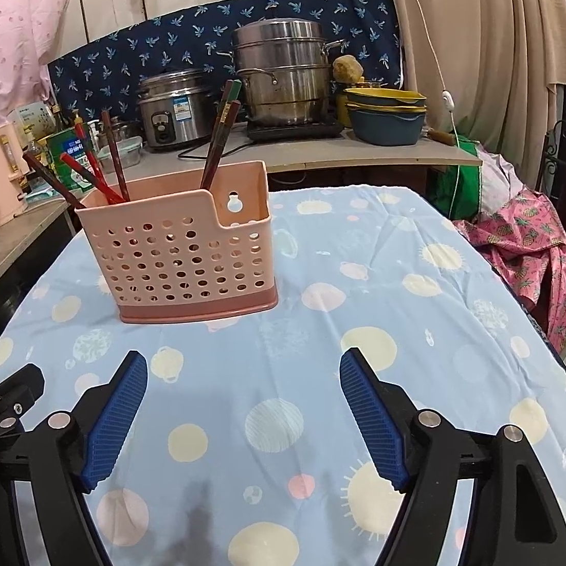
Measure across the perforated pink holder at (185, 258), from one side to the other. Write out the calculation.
Physical size: about 15.7 cm
Opposite edges: (168, 174), (192, 320)
Size in the image = sqrt((192 - 168)^2 + (320 - 174)^2) = 148 px
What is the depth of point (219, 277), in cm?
31.8
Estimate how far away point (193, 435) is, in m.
0.230
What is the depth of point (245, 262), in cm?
30.8
